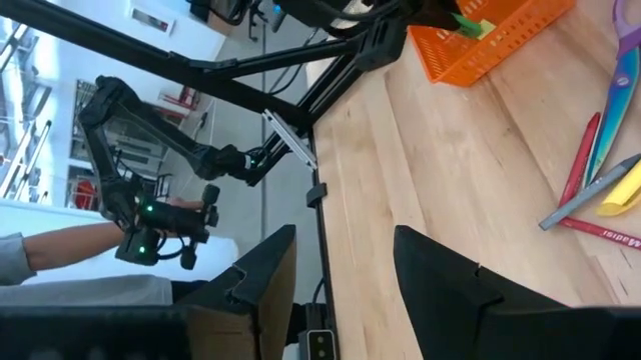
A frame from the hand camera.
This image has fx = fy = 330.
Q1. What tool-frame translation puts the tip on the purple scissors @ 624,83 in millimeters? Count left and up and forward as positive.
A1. -238, +40, +176

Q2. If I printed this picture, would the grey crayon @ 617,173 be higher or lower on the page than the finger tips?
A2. higher

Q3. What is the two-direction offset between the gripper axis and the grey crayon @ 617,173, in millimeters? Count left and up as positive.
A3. -225, -26

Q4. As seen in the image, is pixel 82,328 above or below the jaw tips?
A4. below

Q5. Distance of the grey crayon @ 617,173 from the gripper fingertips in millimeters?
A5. 267

